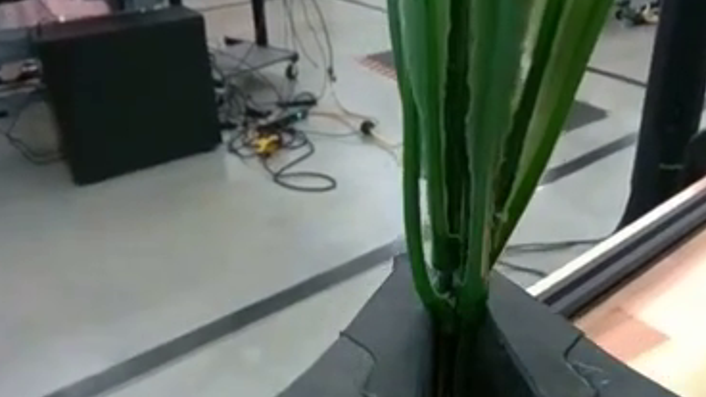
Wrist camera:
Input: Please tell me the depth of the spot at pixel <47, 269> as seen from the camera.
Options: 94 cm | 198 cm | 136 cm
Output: 198 cm
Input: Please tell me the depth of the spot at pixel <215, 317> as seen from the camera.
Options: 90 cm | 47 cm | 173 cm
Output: 173 cm
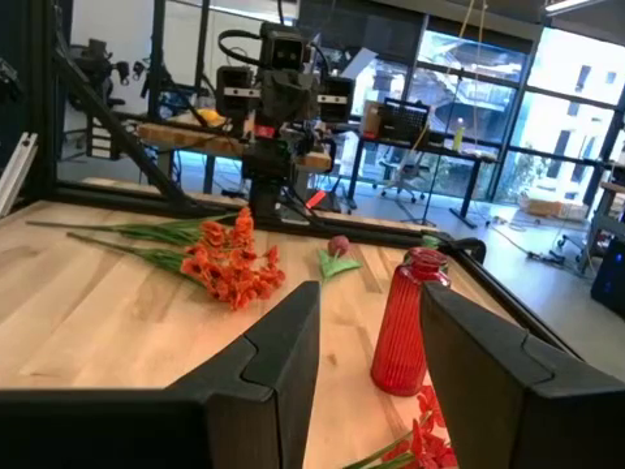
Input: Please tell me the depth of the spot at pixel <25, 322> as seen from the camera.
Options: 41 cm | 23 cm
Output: 41 cm
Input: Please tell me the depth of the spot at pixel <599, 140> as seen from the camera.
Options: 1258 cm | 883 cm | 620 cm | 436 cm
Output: 436 cm
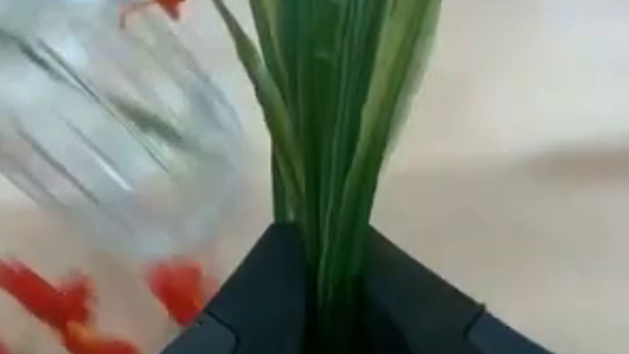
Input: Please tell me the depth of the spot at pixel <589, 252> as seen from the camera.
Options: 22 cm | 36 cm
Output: 22 cm
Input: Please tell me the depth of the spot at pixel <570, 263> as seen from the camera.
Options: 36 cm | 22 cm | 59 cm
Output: 22 cm
